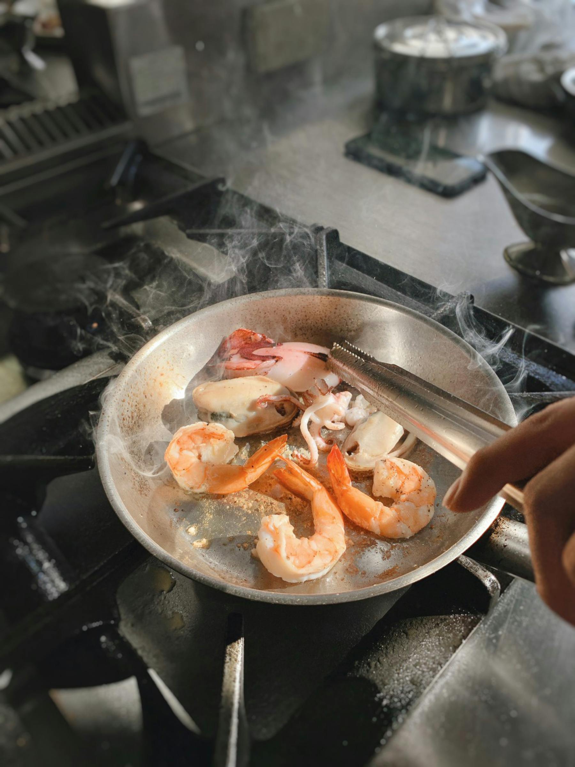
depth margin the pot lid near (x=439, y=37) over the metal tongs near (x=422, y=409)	41.5 cm
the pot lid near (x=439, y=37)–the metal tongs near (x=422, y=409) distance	58.9 cm
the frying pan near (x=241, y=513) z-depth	48.3 cm
